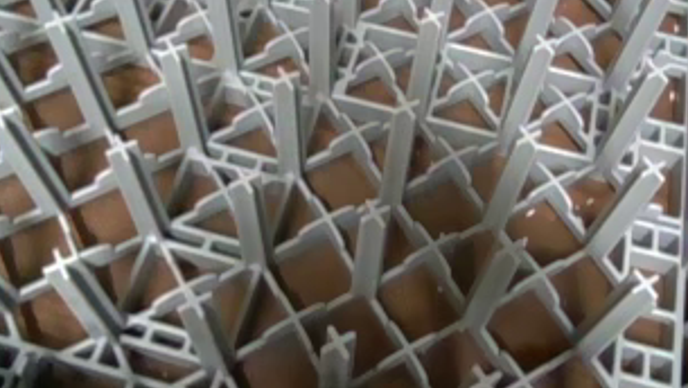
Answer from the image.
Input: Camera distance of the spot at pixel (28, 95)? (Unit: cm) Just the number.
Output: 40.3
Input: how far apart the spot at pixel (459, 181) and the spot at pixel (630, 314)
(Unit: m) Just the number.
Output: 0.113
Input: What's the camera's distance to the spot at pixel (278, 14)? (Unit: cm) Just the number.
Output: 43.5
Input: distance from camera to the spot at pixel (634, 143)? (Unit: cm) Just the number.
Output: 39.4
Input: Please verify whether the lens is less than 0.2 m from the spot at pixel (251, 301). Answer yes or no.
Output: No
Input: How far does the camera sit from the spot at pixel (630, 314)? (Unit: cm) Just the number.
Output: 30.2
